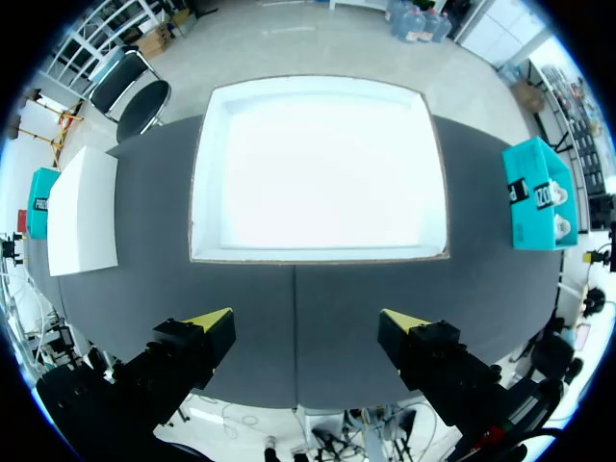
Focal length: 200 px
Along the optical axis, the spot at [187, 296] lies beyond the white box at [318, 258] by 0.093 m.
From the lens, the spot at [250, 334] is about 0.351 m away.
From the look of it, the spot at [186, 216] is 0.351 m from the camera.
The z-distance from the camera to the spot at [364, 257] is 0.254 m.
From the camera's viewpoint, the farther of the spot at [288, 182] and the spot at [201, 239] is the spot at [288, 182].
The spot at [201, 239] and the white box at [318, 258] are 0.174 m apart.
